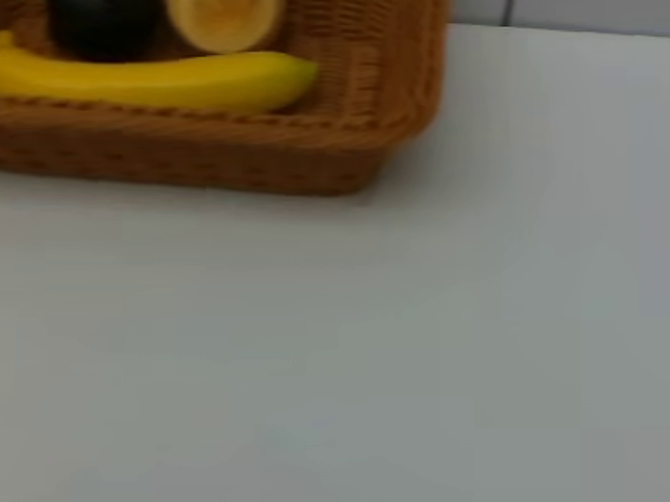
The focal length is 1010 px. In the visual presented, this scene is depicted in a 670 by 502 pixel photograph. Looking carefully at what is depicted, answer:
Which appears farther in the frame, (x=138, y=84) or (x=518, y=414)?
(x=138, y=84)

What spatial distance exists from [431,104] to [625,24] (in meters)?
0.21

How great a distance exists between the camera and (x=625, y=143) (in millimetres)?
585

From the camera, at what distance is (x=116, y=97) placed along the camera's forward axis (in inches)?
21.84

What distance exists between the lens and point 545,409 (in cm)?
45.3

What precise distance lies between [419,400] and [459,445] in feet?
0.10

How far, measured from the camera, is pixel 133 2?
0.59 m

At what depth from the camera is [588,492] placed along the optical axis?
1.388 ft

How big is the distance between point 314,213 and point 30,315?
0.15m

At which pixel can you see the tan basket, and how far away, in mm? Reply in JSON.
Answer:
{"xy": [168, 151], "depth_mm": 527}

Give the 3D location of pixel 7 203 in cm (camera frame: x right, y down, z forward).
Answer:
(-17.5, -2.5, 55.2)

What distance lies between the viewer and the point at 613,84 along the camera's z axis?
0.62 meters

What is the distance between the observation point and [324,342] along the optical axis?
0.48m

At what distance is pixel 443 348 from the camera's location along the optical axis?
47.9cm

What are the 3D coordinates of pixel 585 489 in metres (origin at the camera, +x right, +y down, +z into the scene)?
(0.107, 0.102, 0.424)

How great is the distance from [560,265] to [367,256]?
9.9 centimetres

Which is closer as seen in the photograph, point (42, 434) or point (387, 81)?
point (42, 434)
